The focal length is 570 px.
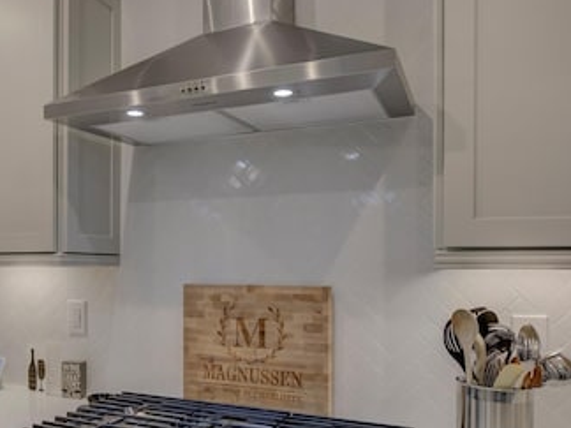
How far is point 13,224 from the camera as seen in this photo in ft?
5.63

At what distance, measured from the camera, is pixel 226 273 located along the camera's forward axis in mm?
1809

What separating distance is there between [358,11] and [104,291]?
121cm

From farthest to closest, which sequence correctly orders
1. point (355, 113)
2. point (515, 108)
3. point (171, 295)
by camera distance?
1. point (171, 295)
2. point (355, 113)
3. point (515, 108)

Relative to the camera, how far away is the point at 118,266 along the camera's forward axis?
6.40 ft

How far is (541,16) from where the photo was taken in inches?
51.0

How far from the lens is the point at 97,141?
1.88 metres

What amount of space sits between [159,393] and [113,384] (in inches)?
7.3

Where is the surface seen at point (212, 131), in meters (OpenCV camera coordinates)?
(-0.22, -0.24, 1.73)

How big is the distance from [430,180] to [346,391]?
639 millimetres

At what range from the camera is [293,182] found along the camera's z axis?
5.77 ft

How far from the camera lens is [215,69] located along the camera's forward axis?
136 cm

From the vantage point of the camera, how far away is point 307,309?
5.53 ft

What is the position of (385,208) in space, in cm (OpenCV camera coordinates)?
(27, -1, 167)

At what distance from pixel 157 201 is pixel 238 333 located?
1.76 ft

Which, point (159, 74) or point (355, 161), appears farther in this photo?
point (355, 161)

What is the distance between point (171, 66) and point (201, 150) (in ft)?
1.49

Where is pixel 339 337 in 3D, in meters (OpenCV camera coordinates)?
(0.15, 0.36, 1.68)

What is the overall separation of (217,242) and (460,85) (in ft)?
2.81

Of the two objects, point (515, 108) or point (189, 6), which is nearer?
point (515, 108)

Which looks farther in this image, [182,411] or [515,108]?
[182,411]

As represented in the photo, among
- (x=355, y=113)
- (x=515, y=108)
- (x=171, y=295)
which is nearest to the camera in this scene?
(x=515, y=108)

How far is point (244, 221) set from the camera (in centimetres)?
181
